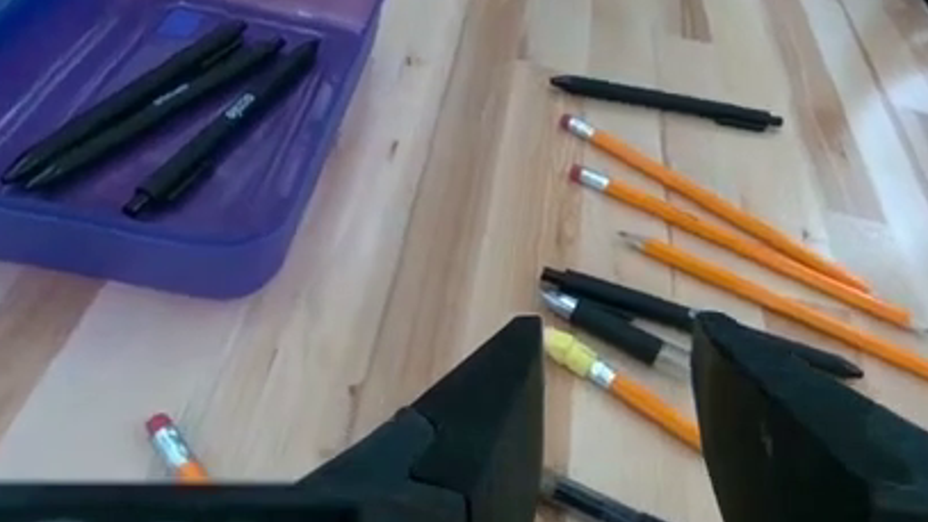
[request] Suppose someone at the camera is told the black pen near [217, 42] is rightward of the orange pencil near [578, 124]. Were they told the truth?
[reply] no
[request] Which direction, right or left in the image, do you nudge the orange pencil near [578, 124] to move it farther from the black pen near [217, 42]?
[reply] right
